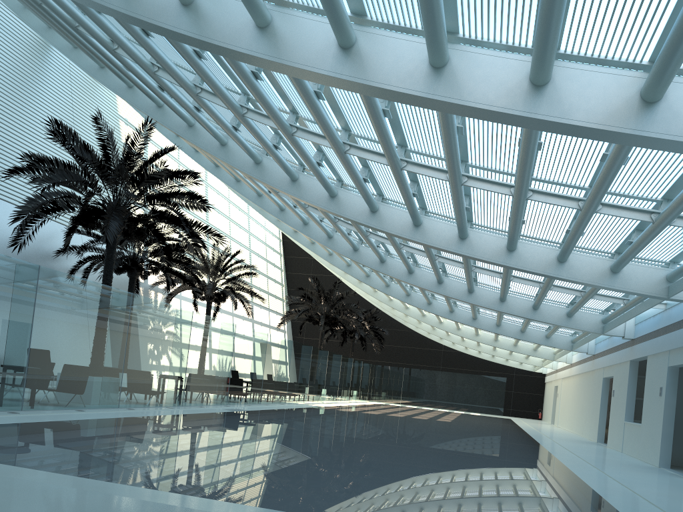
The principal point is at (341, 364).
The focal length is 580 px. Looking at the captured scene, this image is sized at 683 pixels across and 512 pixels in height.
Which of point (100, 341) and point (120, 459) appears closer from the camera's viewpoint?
point (120, 459)

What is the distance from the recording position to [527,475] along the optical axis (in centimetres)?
936

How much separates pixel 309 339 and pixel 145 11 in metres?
38.3

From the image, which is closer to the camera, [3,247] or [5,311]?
[5,311]

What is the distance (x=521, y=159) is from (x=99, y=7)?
5.20 meters

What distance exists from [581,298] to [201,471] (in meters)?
10.9

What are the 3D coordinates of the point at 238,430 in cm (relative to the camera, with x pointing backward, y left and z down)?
(-1161, 206, 132)

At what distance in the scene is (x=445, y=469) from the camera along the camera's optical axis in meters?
9.09

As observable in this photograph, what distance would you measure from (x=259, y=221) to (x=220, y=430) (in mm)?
32081

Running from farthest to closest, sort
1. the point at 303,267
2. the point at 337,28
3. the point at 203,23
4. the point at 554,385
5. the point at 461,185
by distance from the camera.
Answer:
the point at 303,267 > the point at 554,385 > the point at 461,185 > the point at 203,23 > the point at 337,28

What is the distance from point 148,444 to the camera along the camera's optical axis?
8286 mm

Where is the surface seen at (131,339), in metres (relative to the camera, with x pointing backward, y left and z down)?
(-13.38, 4.84, -0.56)

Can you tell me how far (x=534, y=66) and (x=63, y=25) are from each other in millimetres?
10269

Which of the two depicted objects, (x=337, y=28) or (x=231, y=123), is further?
(x=231, y=123)

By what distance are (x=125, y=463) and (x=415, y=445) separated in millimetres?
7076

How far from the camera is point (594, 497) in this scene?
7838 mm

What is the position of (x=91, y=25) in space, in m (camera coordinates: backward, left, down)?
(-9.65, 4.16, -5.63)

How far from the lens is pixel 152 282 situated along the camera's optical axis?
2621cm

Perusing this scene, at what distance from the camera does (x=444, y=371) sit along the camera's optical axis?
42.0m

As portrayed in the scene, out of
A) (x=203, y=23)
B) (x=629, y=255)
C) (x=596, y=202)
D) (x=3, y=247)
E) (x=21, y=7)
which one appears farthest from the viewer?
(x=3, y=247)

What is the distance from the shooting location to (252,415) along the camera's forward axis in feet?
53.3

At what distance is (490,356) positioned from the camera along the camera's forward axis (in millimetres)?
40772

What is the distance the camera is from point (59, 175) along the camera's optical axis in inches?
488
